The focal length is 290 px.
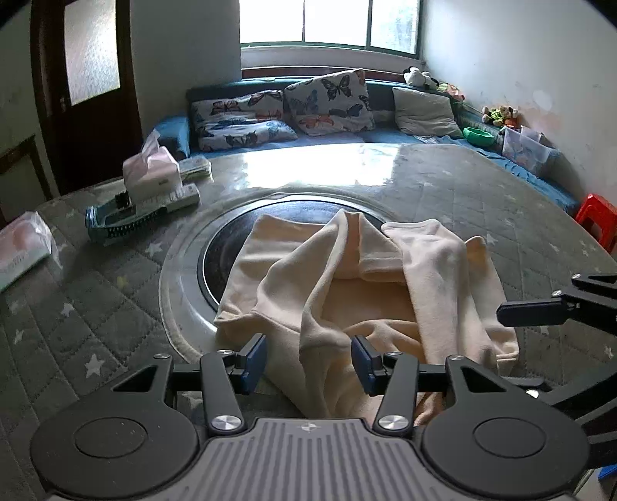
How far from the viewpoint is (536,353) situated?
0.684 ft

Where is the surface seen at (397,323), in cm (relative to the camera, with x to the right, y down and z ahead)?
(6.9, 4.1, 21.8)

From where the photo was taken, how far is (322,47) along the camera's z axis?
214.1 centimetres

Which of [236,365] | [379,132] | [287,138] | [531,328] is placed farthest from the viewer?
[379,132]

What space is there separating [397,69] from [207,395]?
3426 millimetres

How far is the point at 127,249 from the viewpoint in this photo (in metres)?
0.312

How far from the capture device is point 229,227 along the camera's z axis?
352 millimetres

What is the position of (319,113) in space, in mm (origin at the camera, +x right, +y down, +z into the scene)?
(61, -1107, 1793)

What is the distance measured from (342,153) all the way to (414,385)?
559 millimetres

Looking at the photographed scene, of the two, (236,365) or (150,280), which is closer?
(236,365)

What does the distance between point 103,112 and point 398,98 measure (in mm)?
2394

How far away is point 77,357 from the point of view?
19.5cm

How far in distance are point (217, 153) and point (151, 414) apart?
162.9 cm

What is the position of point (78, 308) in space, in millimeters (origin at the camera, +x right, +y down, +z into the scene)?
(-257, 41, 238)

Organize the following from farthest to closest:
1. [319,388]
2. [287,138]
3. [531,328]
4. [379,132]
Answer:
1. [379,132]
2. [287,138]
3. [531,328]
4. [319,388]

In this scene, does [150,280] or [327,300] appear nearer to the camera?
[327,300]

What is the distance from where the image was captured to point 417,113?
6.505 feet

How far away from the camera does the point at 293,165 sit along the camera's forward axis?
0.503 metres

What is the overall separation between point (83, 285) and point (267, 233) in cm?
23.8

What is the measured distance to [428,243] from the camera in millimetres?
277

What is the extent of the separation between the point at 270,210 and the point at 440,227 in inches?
8.78

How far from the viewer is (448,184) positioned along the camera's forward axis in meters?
0.476

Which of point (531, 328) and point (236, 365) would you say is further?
point (531, 328)
